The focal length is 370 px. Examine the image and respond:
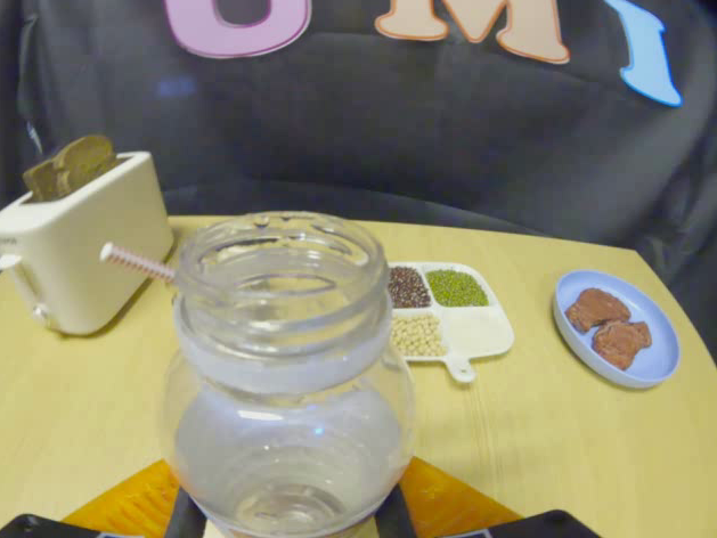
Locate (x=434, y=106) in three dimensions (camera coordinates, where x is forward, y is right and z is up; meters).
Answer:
(0.594, 0.144, 0.328)

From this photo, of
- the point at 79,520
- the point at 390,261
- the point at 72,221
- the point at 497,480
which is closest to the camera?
the point at 79,520

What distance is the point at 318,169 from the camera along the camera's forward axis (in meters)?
0.70

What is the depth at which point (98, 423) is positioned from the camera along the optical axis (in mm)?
248

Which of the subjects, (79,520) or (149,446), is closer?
(79,520)

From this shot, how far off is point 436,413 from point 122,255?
0.29 m

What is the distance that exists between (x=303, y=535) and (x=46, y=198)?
1.480 ft

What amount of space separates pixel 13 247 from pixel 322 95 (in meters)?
0.55

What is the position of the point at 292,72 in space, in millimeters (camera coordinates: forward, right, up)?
(578, -100, 409)

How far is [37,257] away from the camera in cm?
26.0

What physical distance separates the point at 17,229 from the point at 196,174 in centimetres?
51.1

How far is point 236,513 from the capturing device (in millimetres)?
73

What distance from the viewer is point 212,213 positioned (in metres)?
0.77

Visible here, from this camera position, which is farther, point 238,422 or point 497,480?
point 497,480

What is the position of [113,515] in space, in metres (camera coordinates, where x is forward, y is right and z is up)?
(0.066, -0.067, -0.080)

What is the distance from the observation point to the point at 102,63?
542 mm

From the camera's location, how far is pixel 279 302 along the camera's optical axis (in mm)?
67

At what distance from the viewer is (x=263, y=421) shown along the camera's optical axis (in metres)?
0.07

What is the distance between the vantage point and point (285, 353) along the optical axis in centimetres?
6.7

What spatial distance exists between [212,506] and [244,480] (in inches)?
0.66

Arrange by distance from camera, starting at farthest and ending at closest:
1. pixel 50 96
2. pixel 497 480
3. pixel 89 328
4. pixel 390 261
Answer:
pixel 50 96 → pixel 390 261 → pixel 89 328 → pixel 497 480

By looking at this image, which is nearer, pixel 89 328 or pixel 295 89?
pixel 89 328

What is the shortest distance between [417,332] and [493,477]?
0.18 m
